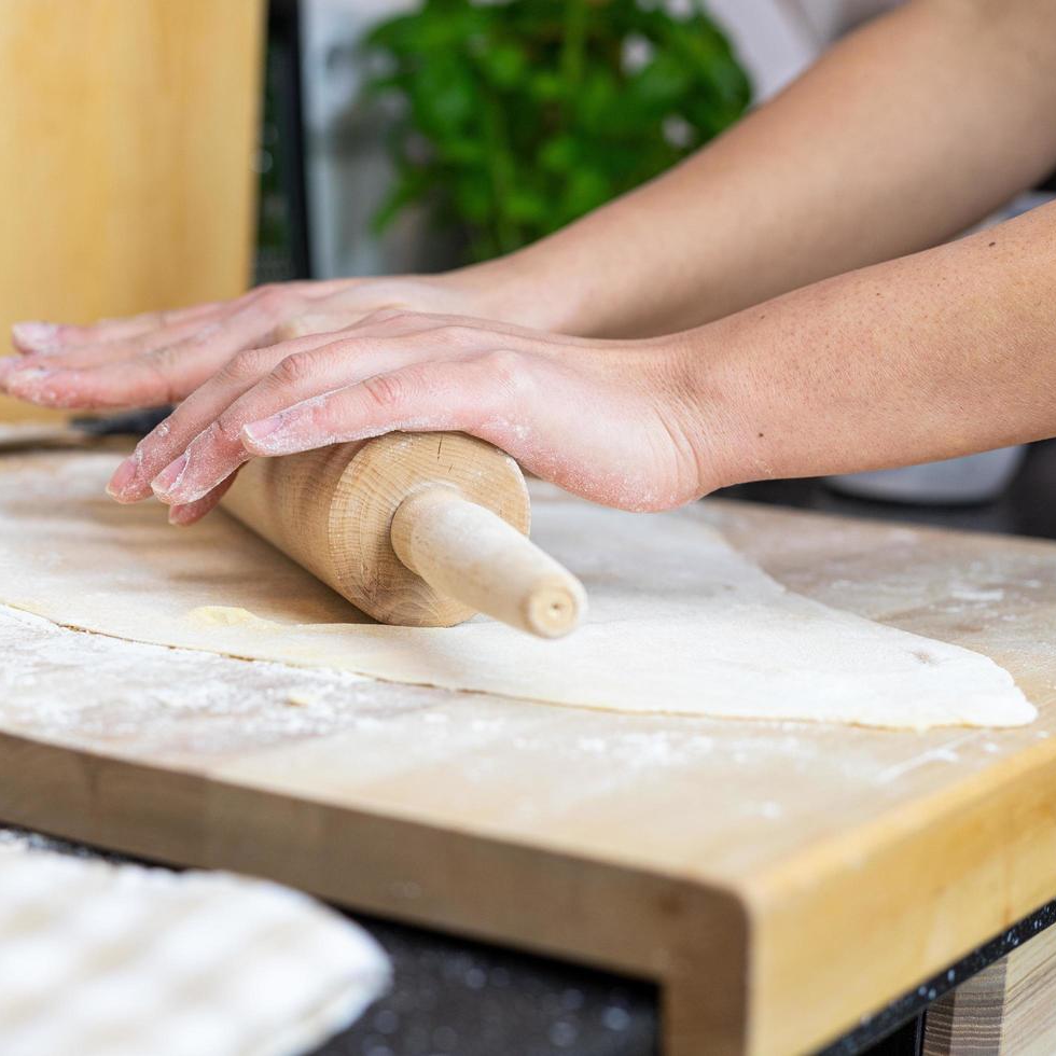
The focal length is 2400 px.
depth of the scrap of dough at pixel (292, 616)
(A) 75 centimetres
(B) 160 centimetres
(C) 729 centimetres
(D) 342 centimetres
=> A
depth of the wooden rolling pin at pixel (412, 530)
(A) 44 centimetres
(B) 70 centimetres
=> B
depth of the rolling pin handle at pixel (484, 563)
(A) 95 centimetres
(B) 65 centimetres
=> B
